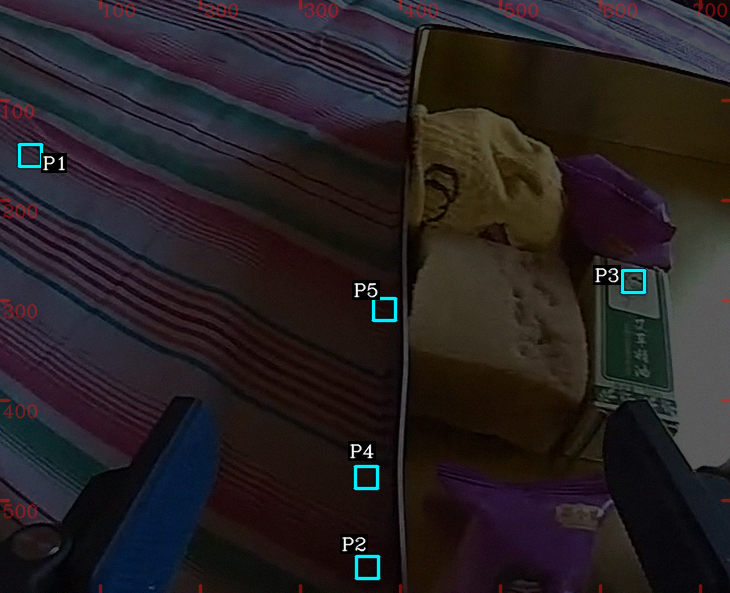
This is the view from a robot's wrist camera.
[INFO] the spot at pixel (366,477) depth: 21.0 cm
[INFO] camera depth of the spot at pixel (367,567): 19.2 cm
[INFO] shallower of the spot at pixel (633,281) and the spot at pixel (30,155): the spot at pixel (633,281)
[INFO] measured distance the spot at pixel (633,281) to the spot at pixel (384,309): 9.3 cm
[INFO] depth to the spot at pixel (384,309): 25.3 cm
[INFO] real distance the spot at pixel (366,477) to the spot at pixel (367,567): 3.0 cm
